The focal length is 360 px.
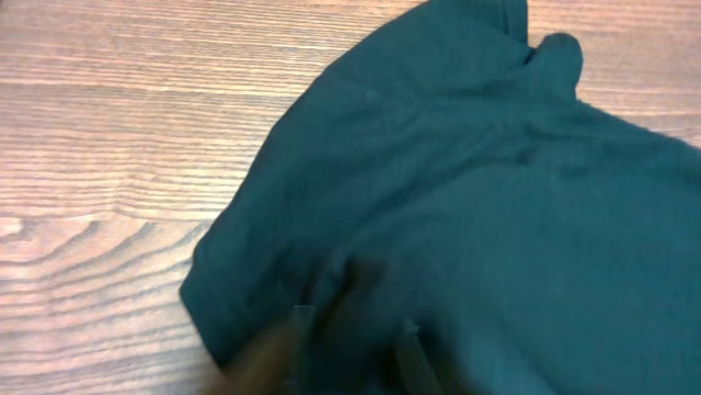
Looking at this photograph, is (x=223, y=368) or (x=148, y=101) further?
(x=148, y=101)

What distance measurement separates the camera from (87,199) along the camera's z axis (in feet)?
0.69

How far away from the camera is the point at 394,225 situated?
0.23 metres

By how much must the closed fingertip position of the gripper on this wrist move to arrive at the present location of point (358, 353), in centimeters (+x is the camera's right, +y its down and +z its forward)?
(0.5, 5.4, 10.6)

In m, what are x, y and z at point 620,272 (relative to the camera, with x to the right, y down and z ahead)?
(0.182, 0.050, 0.239)

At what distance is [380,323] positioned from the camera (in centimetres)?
20.8

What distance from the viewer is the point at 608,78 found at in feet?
0.98

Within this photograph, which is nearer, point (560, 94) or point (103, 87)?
point (103, 87)

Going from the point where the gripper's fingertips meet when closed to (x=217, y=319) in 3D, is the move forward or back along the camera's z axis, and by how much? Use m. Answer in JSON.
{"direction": "forward", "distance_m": 0.104}

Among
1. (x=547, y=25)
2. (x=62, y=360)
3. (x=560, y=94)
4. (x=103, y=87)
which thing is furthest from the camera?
(x=547, y=25)

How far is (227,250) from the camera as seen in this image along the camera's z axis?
20.7 cm

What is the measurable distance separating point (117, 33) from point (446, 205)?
0.26 meters

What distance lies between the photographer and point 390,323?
210mm

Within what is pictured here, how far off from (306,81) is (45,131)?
167mm

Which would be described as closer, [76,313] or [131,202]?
[76,313]

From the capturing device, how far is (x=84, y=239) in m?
0.20

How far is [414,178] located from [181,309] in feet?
0.53

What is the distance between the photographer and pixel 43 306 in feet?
0.62

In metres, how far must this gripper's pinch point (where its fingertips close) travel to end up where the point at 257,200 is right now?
0.14

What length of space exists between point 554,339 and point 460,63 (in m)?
0.20

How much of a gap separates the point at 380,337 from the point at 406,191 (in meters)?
0.09

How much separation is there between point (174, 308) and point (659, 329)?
0.30 m

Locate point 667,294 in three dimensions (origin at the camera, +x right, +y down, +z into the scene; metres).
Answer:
(0.214, 0.065, 0.238)

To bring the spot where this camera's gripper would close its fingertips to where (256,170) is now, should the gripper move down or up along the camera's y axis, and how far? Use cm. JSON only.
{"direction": "up", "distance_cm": 5.1}

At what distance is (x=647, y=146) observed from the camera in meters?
0.26

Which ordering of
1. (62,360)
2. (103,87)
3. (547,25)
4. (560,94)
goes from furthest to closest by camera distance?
(547,25) > (560,94) > (103,87) > (62,360)

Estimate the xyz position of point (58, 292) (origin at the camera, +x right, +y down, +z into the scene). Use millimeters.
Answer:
(-161, 52, 194)
